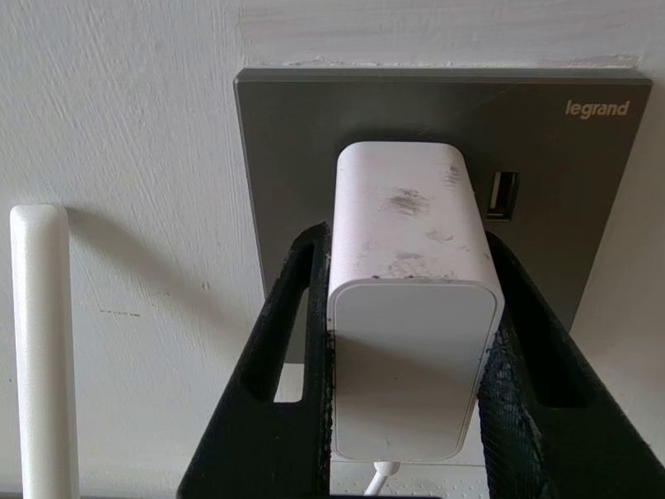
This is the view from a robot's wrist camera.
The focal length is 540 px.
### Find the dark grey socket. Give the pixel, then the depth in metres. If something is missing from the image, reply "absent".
(566, 209), 0.128 metres

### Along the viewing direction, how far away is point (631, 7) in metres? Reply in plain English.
Close to 0.107 metres.

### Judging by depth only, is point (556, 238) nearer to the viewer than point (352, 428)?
No.

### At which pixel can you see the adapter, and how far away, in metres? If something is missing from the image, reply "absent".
(410, 308), 0.091 metres

